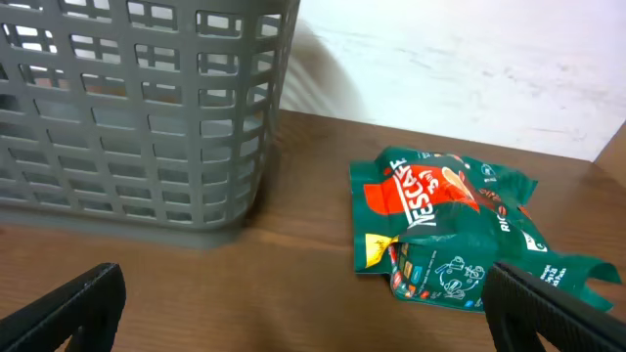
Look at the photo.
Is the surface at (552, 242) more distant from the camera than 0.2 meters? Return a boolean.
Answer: true
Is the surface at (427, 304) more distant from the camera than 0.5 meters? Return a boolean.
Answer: false
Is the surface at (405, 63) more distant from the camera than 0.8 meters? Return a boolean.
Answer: false
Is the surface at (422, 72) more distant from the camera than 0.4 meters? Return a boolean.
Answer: true
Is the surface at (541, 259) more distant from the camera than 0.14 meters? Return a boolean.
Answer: true
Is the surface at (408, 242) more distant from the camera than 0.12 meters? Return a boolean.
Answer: true
